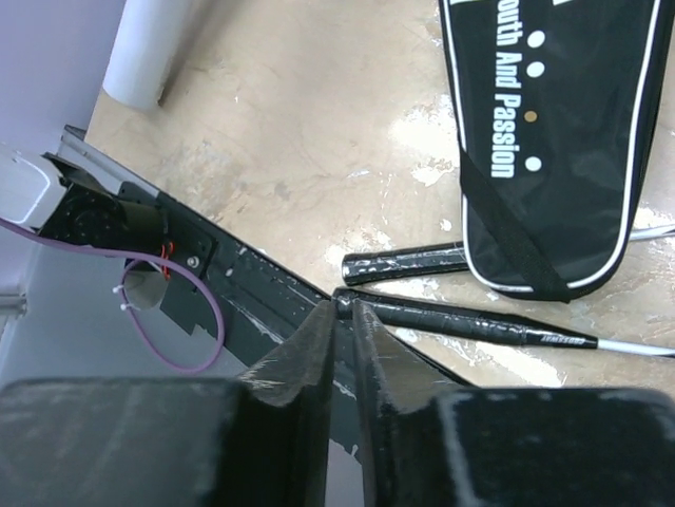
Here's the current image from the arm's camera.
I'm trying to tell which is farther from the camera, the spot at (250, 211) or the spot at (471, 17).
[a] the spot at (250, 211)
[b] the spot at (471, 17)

[a] the spot at (250, 211)

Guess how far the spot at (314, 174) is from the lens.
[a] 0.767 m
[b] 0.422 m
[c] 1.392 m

[b] 0.422 m

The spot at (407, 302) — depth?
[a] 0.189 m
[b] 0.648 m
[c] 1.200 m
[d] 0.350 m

[d] 0.350 m

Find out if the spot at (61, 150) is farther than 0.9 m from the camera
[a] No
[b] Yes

[a] No

